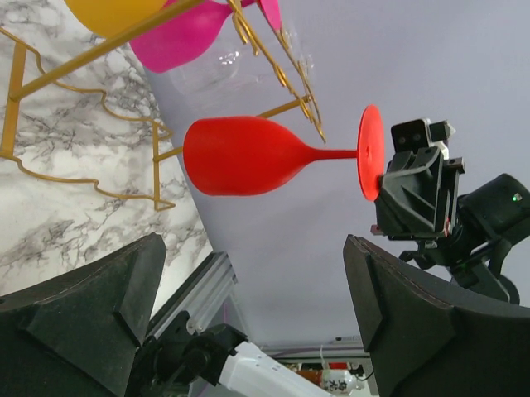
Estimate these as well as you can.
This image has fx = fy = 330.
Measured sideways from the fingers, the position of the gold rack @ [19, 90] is 10.7 inches left.
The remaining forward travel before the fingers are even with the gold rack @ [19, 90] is 9.7 inches.
